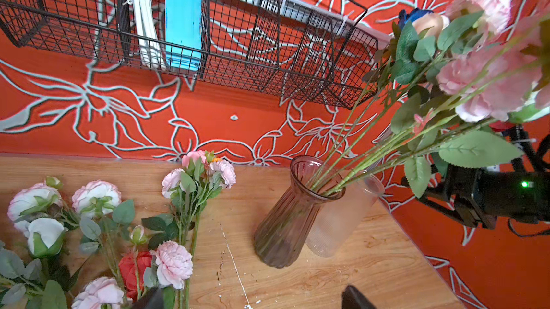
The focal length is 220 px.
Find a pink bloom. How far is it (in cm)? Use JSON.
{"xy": [173, 257], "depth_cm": 33.6}
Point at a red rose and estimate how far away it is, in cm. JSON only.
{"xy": [126, 264], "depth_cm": 34.4}
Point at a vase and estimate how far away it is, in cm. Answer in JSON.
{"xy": [279, 237], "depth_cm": 41.3}
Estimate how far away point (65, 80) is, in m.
0.427
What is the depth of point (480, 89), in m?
0.180
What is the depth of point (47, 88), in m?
0.427
